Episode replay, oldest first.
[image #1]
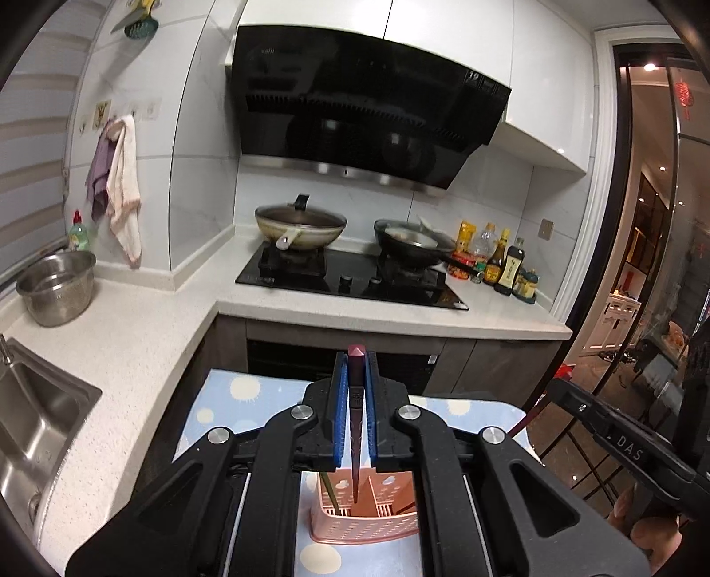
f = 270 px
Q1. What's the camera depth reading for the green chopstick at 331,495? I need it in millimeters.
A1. Approx. 233 mm.

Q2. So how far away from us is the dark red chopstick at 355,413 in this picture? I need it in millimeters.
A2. Approx. 117 mm.

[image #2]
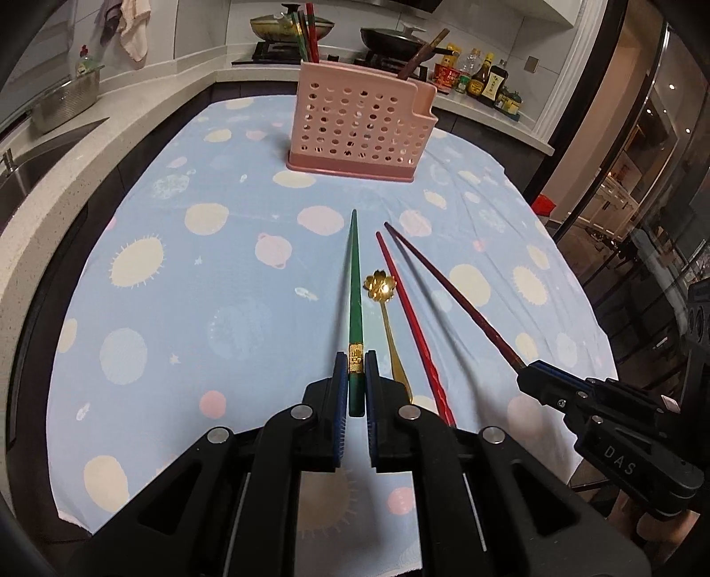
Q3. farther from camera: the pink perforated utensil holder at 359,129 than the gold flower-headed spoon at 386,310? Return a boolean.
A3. True

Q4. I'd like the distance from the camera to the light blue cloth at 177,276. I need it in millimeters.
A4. Approx. 200 mm.

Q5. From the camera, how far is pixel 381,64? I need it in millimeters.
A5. Approx. 803 mm.

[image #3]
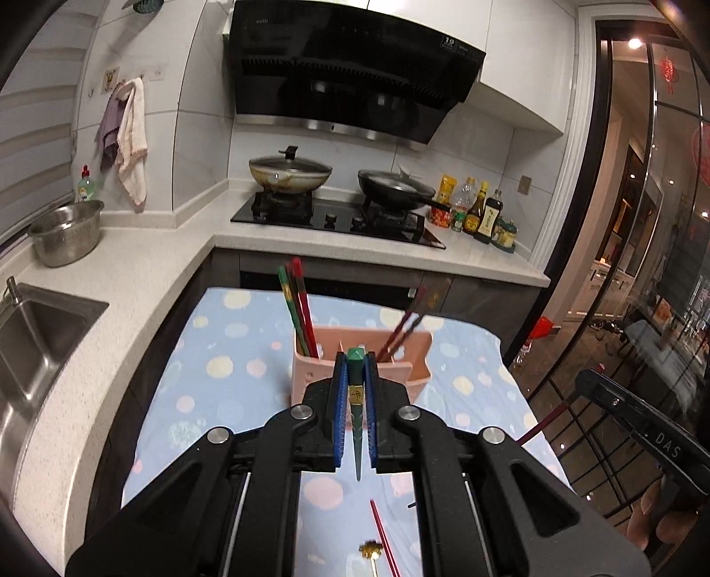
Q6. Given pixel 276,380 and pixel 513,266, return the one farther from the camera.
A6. Pixel 513,266.

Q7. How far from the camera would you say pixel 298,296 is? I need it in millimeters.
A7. Approx. 309 mm.

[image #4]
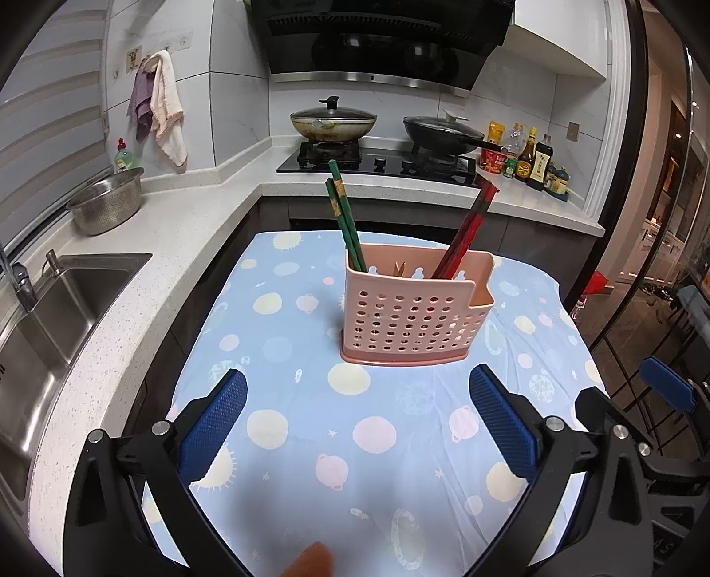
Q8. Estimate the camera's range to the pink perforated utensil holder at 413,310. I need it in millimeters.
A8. Approx. 294 mm.

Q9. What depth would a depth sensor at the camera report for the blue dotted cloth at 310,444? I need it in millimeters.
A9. Approx. 263 mm.

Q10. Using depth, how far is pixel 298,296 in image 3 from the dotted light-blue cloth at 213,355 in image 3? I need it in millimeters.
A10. Approx. 233 mm.

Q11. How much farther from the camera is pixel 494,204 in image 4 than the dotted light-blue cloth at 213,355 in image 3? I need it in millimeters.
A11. 334 mm.

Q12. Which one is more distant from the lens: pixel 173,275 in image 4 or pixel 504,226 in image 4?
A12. Pixel 504,226 in image 4.

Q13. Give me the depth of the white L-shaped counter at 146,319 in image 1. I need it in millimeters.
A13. Approx. 490 mm.

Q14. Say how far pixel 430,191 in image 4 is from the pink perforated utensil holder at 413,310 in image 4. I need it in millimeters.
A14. Approx. 556 mm.

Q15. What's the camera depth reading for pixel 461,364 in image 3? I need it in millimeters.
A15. Approx. 537 mm.

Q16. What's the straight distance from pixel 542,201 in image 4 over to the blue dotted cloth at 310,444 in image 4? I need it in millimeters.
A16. Approx. 1119 mm.

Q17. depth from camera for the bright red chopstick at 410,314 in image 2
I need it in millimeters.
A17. Approx. 228 mm.

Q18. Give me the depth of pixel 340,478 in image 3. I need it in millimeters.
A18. Approx. 294 mm.

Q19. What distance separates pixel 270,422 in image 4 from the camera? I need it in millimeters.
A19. Approx. 278 mm.

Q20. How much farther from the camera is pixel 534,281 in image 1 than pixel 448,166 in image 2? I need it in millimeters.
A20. 615 mm.

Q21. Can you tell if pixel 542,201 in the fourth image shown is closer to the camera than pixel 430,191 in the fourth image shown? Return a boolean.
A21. False

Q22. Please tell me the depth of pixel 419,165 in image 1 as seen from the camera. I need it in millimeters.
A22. Approx. 1015 mm.

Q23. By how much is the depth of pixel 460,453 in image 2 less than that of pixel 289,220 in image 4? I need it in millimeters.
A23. 739 mm.

